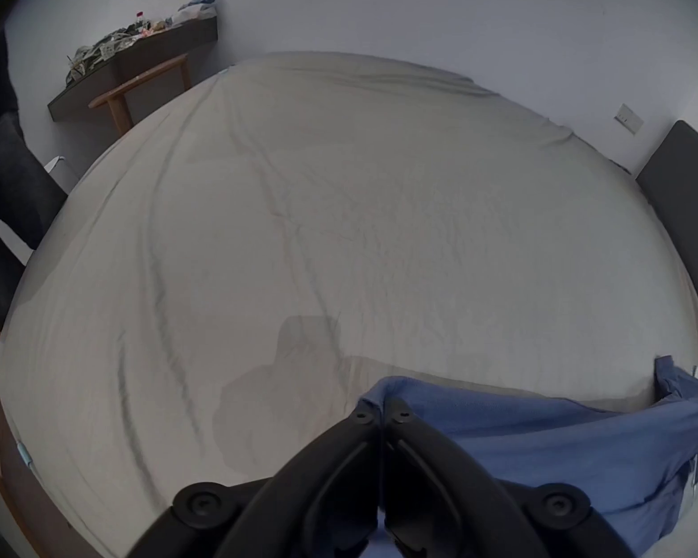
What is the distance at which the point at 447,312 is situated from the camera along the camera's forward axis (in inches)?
10.82

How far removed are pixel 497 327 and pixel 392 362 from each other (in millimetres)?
141

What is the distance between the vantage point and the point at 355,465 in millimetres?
70

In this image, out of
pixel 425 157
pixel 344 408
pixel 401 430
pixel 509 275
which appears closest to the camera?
pixel 401 430

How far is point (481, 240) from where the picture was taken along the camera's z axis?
341 mm

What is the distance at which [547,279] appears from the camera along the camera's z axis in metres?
0.313

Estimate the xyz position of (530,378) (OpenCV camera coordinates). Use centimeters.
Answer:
(21.3, 11.9, 23.2)

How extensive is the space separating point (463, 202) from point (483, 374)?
0.279 meters

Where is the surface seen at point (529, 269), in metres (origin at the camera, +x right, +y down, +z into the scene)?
(0.272, -0.017, 0.320)

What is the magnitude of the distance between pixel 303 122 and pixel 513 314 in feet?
1.792

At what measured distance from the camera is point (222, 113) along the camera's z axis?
523 millimetres

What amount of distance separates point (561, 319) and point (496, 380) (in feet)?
0.522

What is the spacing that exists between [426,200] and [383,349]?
24.9 cm

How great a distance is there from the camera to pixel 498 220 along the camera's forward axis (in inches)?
14.58

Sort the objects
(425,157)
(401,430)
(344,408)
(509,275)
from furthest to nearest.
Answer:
(425,157)
(509,275)
(344,408)
(401,430)

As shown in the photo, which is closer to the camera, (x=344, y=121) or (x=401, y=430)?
(x=401, y=430)

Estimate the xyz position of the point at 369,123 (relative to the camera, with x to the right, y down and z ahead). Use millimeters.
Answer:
(39, -354, 509)

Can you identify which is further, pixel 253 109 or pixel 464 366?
pixel 253 109

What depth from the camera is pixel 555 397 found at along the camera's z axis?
0.714 feet

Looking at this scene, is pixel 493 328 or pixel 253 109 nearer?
pixel 493 328

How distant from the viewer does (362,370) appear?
237 mm

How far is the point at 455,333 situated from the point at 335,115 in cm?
53.8

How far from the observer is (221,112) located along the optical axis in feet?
1.741
